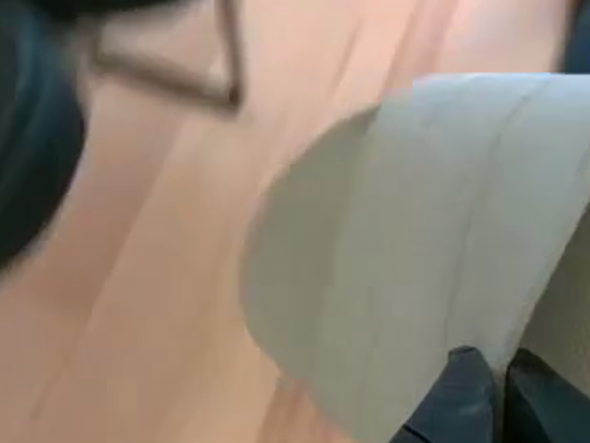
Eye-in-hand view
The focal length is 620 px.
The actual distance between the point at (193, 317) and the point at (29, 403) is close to 8 cm.
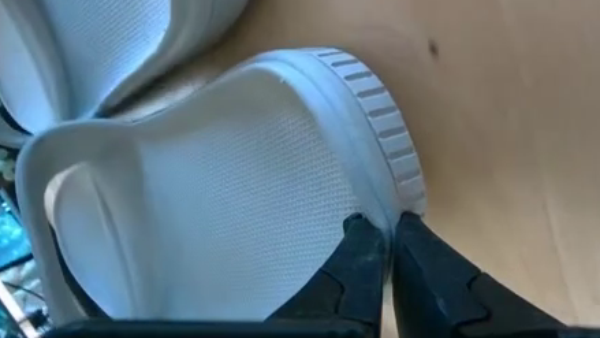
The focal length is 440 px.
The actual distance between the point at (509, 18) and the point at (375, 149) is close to 4 cm.
